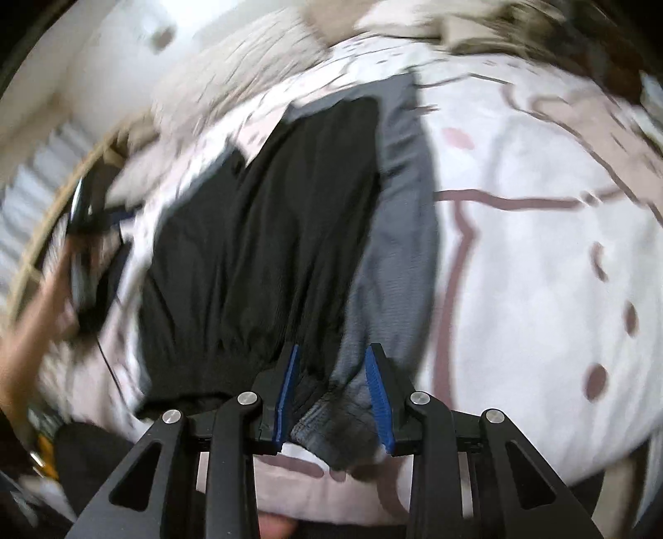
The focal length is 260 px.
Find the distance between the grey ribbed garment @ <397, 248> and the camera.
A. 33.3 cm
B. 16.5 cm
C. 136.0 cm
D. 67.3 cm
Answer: B
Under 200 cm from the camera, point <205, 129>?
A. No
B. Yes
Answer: B
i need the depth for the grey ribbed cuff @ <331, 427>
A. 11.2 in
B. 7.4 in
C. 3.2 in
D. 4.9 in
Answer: D
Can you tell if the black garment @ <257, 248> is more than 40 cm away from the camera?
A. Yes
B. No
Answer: B
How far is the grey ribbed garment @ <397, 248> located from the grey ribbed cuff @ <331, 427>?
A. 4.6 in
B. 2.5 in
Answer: A
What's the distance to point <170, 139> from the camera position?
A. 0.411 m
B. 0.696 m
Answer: B
